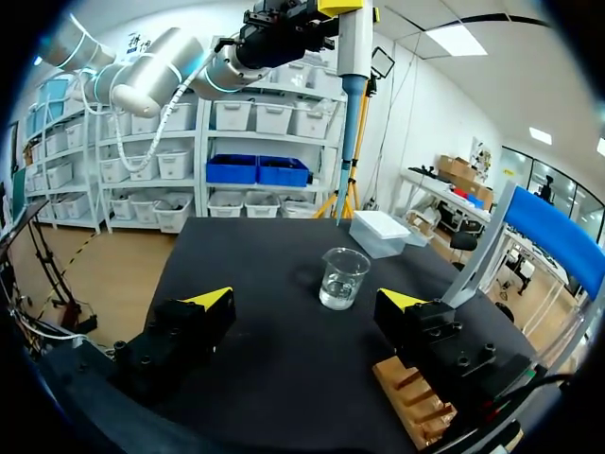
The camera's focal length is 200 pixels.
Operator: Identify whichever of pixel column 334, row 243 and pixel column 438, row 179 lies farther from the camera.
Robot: pixel column 438, row 179
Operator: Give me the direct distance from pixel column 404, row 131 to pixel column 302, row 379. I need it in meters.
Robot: 2.93
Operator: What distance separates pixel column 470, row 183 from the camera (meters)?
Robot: 2.25
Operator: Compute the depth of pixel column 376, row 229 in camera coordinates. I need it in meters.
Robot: 0.43
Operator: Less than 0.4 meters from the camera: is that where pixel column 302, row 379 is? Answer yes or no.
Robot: Yes.
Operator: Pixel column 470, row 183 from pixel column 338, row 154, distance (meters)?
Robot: 2.31
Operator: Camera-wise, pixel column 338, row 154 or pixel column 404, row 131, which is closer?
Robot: pixel column 338, row 154
